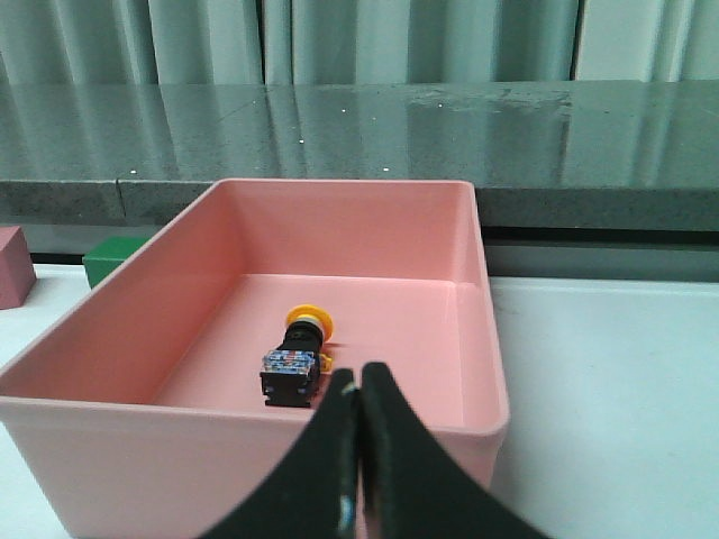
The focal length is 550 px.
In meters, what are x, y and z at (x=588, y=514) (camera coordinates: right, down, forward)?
(0.127, 0.142, 0.306)

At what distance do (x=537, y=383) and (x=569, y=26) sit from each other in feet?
2.638

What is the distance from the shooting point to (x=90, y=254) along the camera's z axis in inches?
20.29

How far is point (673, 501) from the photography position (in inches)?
12.29

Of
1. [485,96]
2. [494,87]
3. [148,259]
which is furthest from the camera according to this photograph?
[494,87]

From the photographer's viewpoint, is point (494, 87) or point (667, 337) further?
point (494, 87)

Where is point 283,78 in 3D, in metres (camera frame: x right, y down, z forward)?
(-0.137, -0.338, 1.052)

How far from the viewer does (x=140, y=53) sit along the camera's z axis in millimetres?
1080

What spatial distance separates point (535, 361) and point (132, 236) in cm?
41.8

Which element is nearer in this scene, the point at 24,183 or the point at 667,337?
the point at 667,337

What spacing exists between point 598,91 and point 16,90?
1021 millimetres

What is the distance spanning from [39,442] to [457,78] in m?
0.957

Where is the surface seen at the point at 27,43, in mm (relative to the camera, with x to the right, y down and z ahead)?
(-647, -420, 1098)

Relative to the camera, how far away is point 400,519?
0.208 ft

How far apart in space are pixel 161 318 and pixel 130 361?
46 mm

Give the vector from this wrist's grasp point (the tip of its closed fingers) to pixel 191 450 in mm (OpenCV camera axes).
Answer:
(-77, 56, 134)

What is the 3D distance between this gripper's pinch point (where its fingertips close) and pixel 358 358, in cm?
31.8

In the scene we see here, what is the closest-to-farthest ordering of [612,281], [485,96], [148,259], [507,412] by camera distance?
[507,412]
[148,259]
[612,281]
[485,96]

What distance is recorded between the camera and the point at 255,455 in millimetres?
247

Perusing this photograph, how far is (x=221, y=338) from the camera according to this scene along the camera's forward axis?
1.514 feet

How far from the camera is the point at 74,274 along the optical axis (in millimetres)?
587

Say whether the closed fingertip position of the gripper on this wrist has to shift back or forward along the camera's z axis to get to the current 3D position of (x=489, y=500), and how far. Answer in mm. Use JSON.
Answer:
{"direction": "back", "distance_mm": 49}

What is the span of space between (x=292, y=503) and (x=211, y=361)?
383mm

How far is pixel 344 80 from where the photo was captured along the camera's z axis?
3.495 ft

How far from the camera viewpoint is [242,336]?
1.517 ft

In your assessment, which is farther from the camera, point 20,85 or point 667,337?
point 20,85

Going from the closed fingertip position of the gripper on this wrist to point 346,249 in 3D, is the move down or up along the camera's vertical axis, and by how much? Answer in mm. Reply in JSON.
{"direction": "up", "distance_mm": 38}
